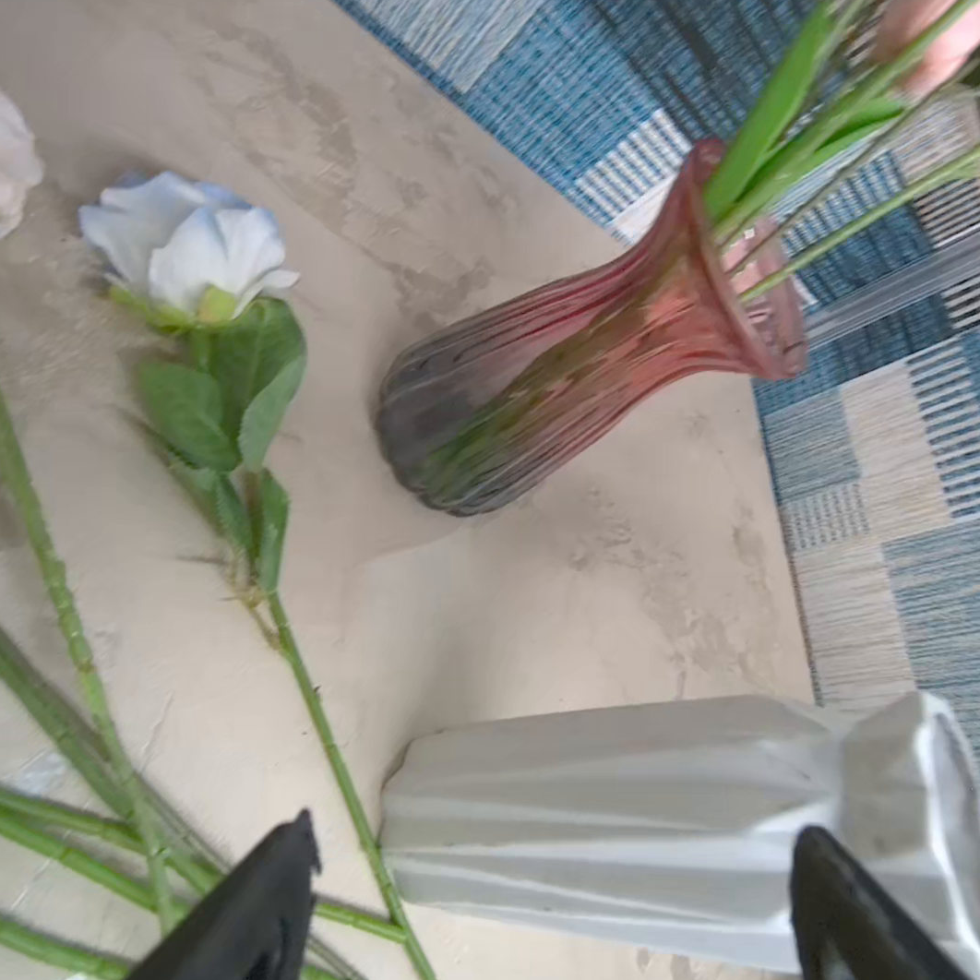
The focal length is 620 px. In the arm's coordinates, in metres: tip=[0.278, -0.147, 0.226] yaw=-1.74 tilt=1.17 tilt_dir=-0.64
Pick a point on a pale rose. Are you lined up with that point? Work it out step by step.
Pale rose: at (179, 235)
Spot straight below the gripper: (114, 869)
Error right in the image ≈ -0.053 m, after correcting for the viewing angle (in raw pixels, the point is right of the landing spot)
Error up in the image ≈ 0.206 m
Image right, in the arm's axes = (cos(yaw), sin(yaw)) = (cos(-1.74), sin(-1.74)) = (-0.168, -0.986)
Image up, in the arm's axes = (-sin(yaw), cos(yaw)) = (0.986, -0.168)
Move = error right × image right + error up × image up = -0.053 × (-0.168, -0.986) + 0.206 × (0.986, -0.168) = (0.212, 0.018) m
Goal = tip + move = (0.278, -0.147) + (0.212, 0.018) = (0.490, -0.129) m
Length of the move = √(0.212² + 0.018²) = 0.213 m
Lined up (within 0.02 m)? 0.213 ≥ 0.02, so no
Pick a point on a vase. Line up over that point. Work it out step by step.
Vase: at (506, 393)
Spot straight below the gripper: (114, 869)
Error right in the image ≈ 0.087 m
Error up in the image ≈ 0.193 m
Image right, in the arm's axes = (cos(yaw), sin(yaw)) = (cos(-1.74), sin(-1.74)) = (-0.168, -0.986)
Image up, in the arm's axes = (-sin(yaw), cos(yaw)) = (0.986, -0.168)
Move = error right × image right + error up × image up = 0.087 × (-0.168, -0.986) + 0.193 × (0.986, -0.168) = (0.176, -0.118) m
Goal = tip + move = (0.278, -0.147) + (0.176, -0.118) = (0.454, -0.265) m
Length of the move = √(0.176² + (-0.118)²) = 0.212 m
Lined up before the move (within 0.02 m)? 0.212 ≥ 0.02, so no
